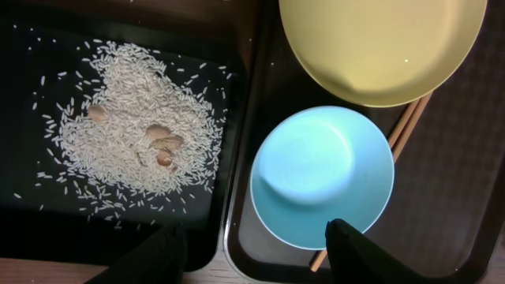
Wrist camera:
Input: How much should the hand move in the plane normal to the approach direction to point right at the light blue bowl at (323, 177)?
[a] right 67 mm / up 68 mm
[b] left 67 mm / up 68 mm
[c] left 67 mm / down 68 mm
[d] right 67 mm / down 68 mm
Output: d
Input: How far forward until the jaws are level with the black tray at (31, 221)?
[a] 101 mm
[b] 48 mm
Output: a
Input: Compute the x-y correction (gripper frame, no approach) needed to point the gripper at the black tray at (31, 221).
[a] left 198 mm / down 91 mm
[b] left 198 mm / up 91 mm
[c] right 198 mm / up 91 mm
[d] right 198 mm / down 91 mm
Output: a
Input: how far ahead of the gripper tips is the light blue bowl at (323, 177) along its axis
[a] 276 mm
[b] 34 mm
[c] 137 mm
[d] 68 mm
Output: c
